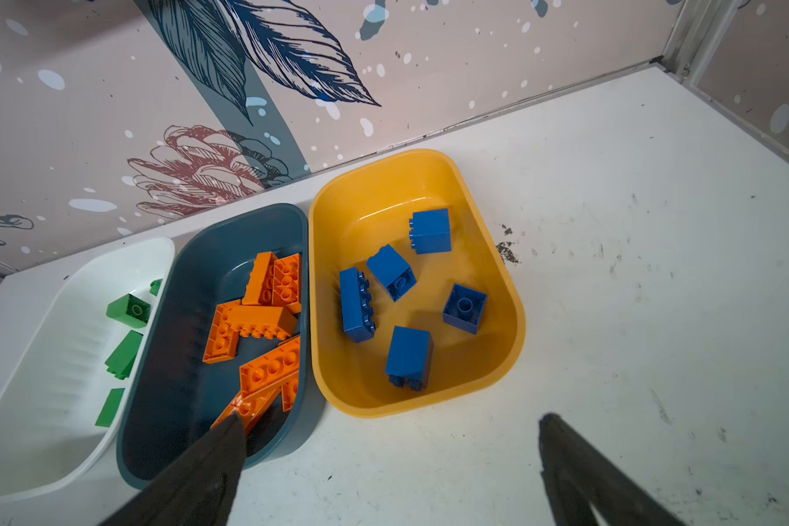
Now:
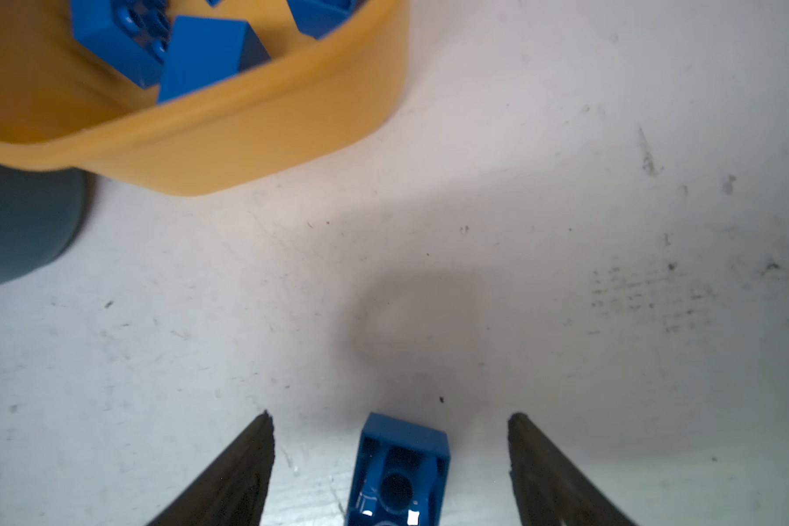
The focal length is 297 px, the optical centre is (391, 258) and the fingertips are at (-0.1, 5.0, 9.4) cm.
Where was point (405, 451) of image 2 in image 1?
out of view
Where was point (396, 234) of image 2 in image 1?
[508, 448]
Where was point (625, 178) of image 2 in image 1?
[650, 424]
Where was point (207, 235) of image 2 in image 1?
[390, 436]
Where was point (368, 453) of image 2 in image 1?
out of view
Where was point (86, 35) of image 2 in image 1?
[350, 330]
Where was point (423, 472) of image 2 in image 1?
out of view
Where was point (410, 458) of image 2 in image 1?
out of view
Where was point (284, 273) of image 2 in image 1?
[438, 468]
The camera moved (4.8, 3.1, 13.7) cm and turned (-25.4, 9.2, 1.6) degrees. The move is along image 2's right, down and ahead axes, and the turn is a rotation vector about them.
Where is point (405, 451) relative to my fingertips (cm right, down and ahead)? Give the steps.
Same point in image 1: out of view, so can't triangulate
Depth ≈ 10.6 cm
Right of the camera ≈ 0.5 cm
Down from the camera ≈ 6.5 cm
Offset = (right, down, depth) - fingertips = (0.5, 6.5, 10.6) - (-0.1, 5.0, 9.4) = (0.6, 1.5, 1.2) cm
Would closing now pinch that exact spot? no
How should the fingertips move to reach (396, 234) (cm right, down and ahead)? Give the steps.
Same point in image 1: (508, 448)
Lens distortion: small, but non-square pixels can throw off triangulation
Depth ≈ 13.5 cm
Right of the camera = (x - centre x) × depth / focal length = (396 - 391) × 13.5 / 297 = 0.2 cm
Down from the camera = (y - centre y) × depth / focal length = (234 - 258) × 13.5 / 297 = -1.1 cm
Offset = (right, down, depth) - fingertips = (0.2, -1.1, 13.5) - (-0.1, 5.0, 9.4) = (0.3, -6.1, 4.1) cm
Would closing now pinch that exact spot? no
